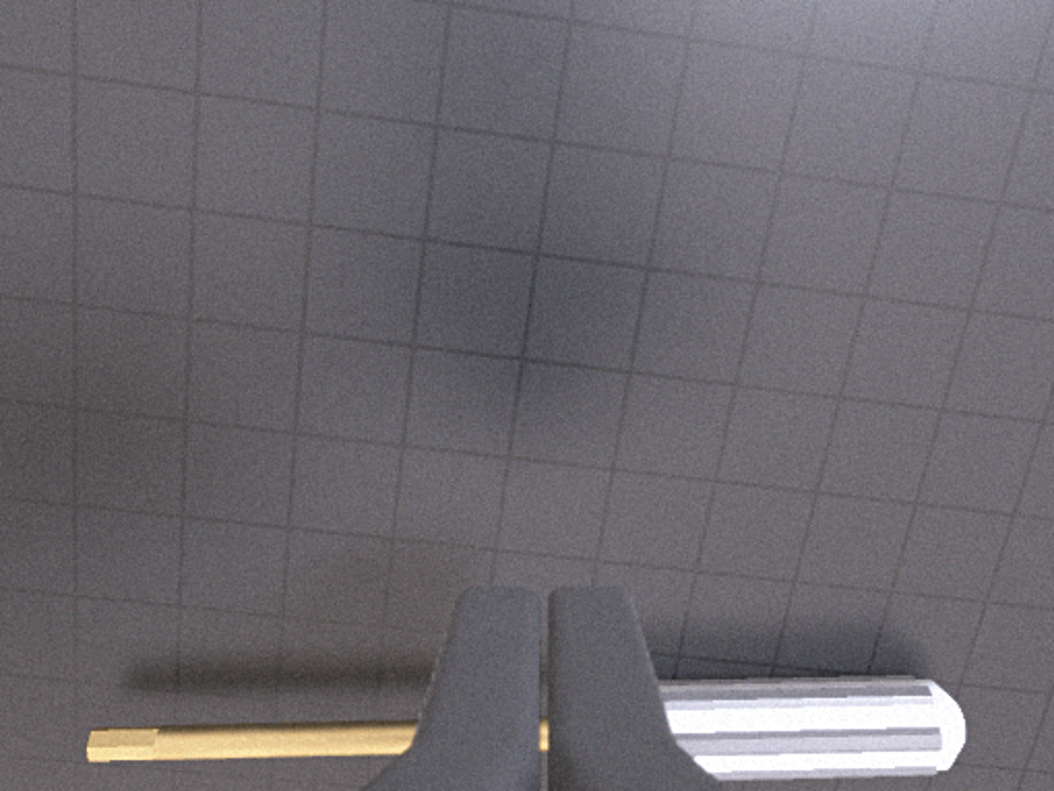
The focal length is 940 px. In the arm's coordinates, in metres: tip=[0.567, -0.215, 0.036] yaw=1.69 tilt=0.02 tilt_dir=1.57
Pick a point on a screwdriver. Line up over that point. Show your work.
Screwdriver: pixel (699, 713)
Going straight down, the gripper lands at: (536, 487)
Gap right in the image ≈ 0.023 m
Gap up in the image ≈ -0.032 m
Image right, in the arm's axes = (cos(yaw), sin(yaw)) = (cos(1.69), sin(1.69)) = (-0.119, 0.993)
Image up, in the arm's axes = (-sin(yaw), cos(yaw)) = (-0.993, -0.119)
Move = gap right × image right + gap up × image up = 0.023 × (-0.119, 0.993) + (-0.032) × (-0.993, -0.119) = (0.029, 0.027) m
Goal = tip + move = (0.567, -0.215) + (0.029, 0.027) = (0.596, -0.188) m
Distance to move = √(0.029² + 0.027²) = 0.040 m
Already lined up (within 0.02 m)? 0.040 ≥ 0.02, so no
